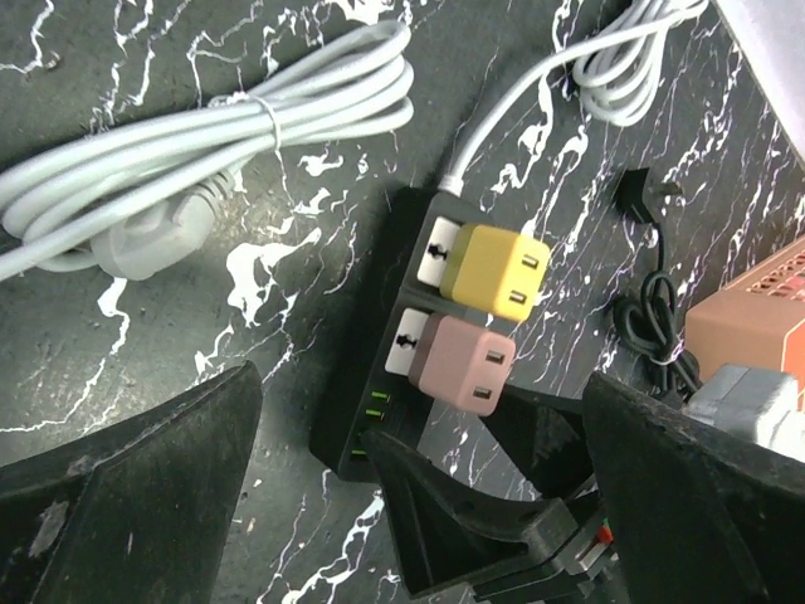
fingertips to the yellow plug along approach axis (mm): 99
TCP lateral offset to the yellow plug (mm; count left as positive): -36
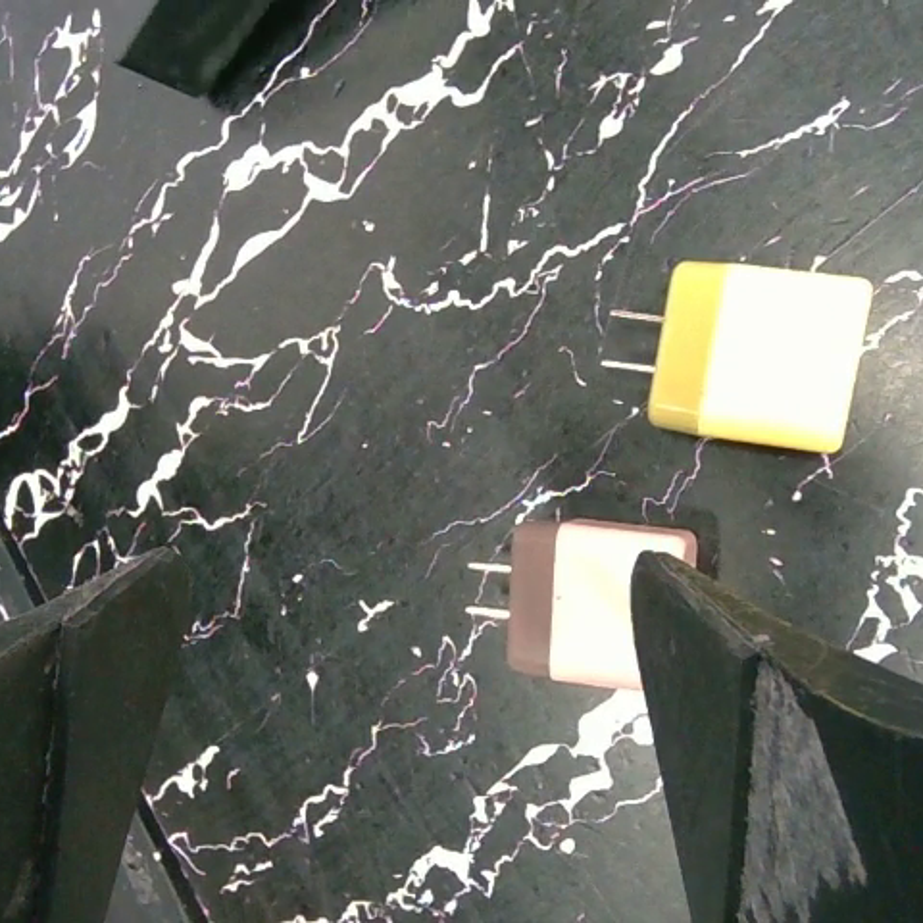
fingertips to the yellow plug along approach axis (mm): 61
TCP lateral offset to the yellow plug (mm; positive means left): -81
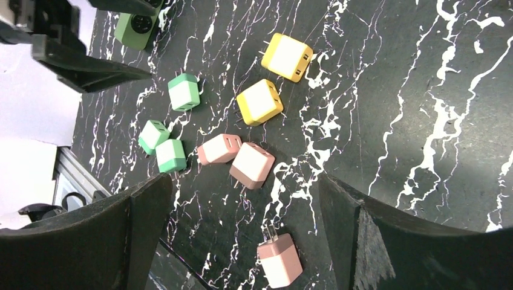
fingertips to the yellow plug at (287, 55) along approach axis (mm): 178
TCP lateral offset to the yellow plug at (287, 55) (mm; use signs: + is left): -44
